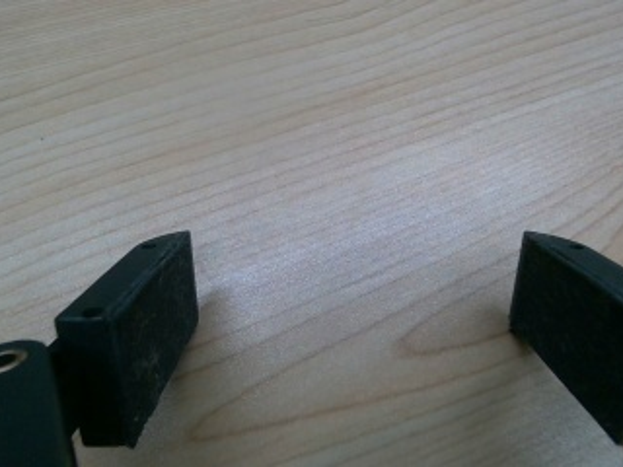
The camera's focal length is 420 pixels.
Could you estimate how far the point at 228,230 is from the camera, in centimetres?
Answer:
about 11.7 centimetres
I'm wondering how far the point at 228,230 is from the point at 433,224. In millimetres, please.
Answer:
about 57 millimetres
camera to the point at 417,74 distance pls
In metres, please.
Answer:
about 0.145 metres
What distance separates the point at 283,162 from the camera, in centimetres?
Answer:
about 12.8 centimetres
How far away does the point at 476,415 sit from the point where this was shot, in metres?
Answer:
about 0.095 metres
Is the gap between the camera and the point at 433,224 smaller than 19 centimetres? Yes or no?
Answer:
yes
